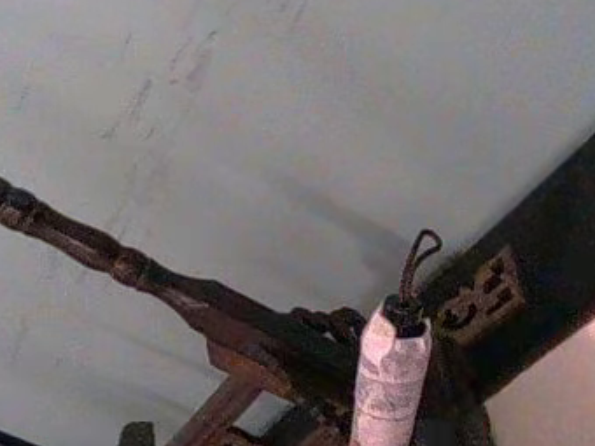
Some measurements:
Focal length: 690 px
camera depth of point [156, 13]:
11.4 inches
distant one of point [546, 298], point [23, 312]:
Point [23, 312]
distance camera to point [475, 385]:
11.7 inches
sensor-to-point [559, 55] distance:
12.0 inches
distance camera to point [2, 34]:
11.6 inches
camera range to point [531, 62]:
12.1 inches
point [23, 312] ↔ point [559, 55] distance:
12.6 inches
